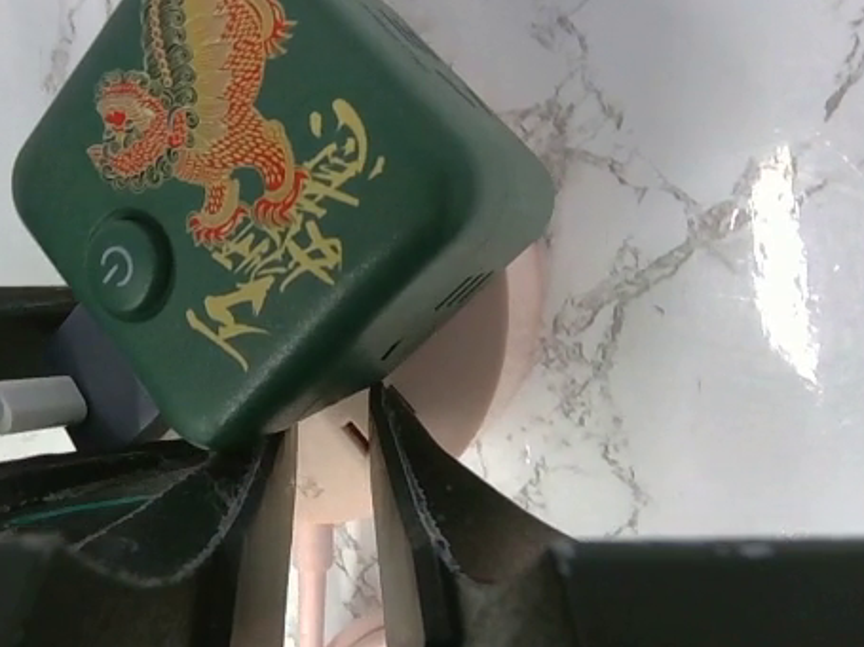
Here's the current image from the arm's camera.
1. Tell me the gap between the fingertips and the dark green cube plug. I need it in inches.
Around 2.7 inches
